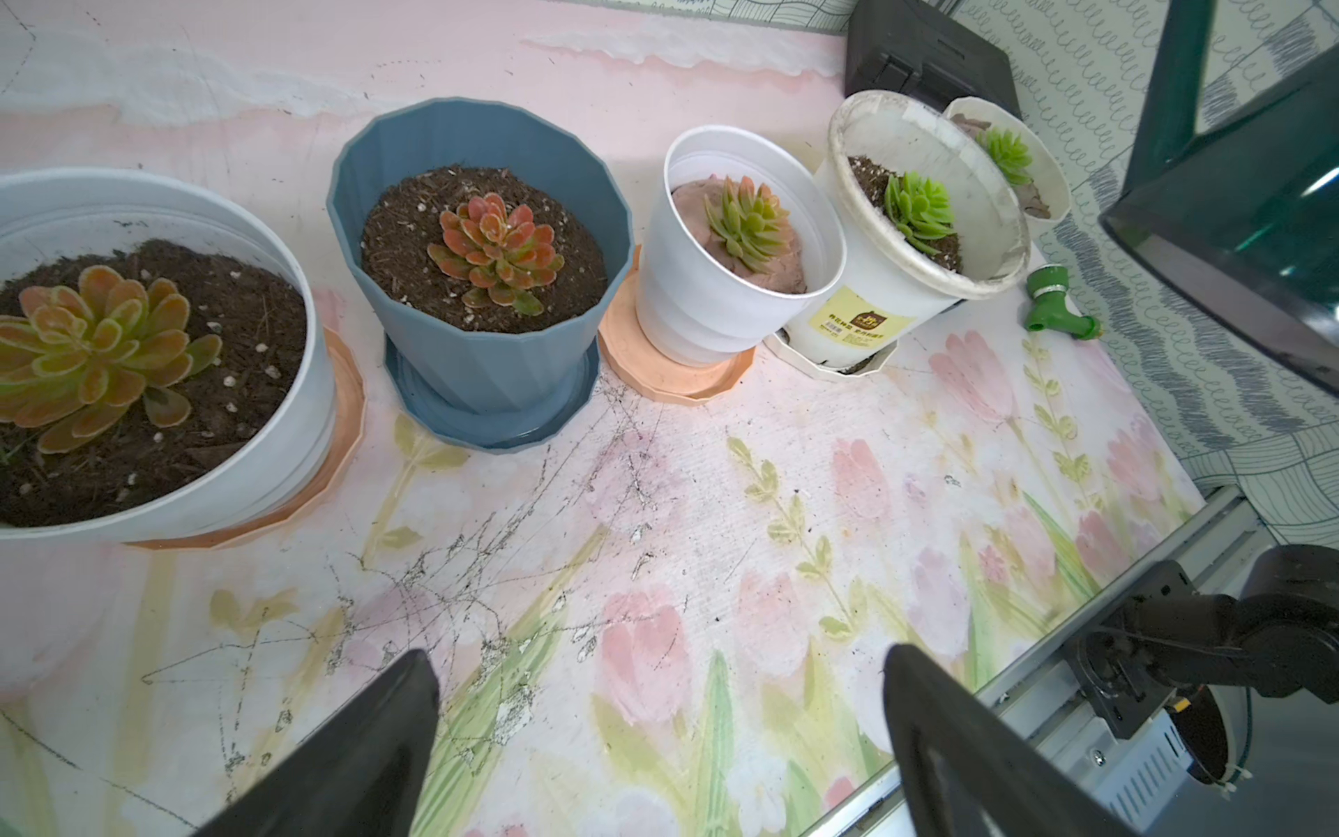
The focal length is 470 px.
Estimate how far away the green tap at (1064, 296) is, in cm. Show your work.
Real span ≈ 6.9 cm
Edges: (1062, 330), (1066, 268)
Span in the image = sqrt((1066 - 1062)^2 + (330 - 268)^2) = 62 px
Distance = focal length * real span / span in the image = 470 * 6.9 / 62 = 52.3 cm
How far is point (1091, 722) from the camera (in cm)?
37.2
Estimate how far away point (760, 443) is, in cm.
37.4
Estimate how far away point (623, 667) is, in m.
0.28
